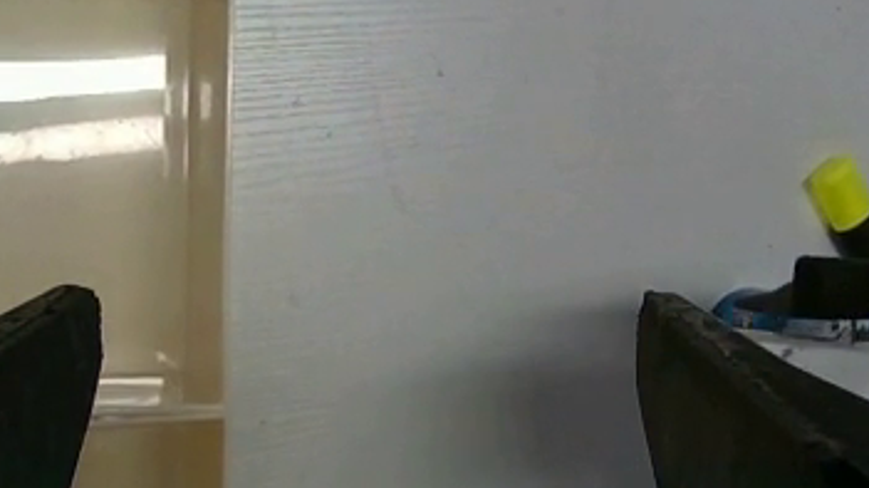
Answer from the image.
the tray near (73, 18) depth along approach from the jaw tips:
21.0 centimeters.
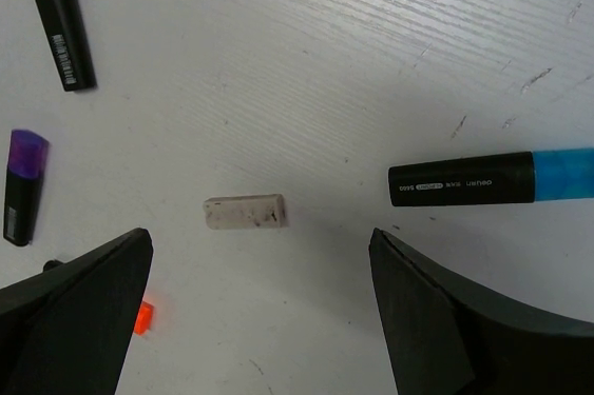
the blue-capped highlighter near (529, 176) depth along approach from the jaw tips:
5.8 centimeters.
